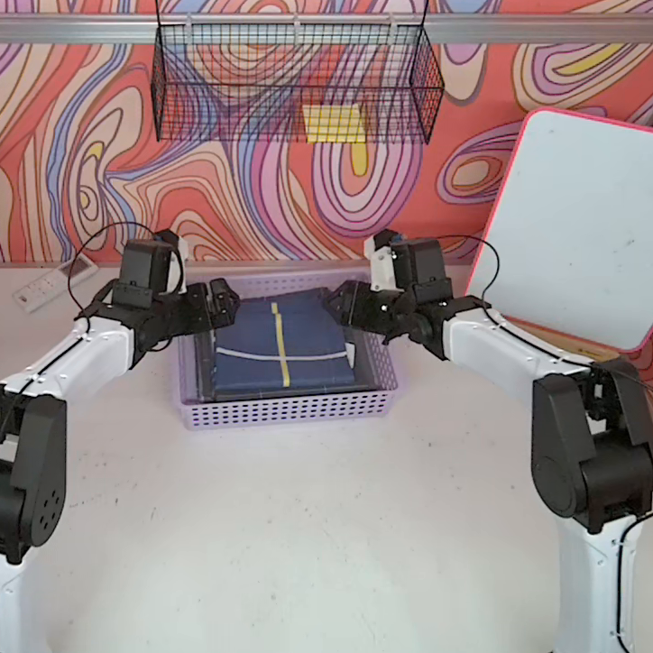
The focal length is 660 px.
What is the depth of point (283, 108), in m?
1.028
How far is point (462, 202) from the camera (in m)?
1.159
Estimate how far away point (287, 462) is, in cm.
98.4
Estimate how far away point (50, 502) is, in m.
0.559
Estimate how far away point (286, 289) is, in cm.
112.4
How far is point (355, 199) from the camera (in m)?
1.167
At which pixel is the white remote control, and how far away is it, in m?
(38, 293), 1.163 m
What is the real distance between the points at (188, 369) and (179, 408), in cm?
13.5
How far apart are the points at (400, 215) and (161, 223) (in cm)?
43.1
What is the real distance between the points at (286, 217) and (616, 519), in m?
0.753
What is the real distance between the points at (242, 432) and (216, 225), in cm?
39.9
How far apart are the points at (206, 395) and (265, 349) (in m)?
0.118
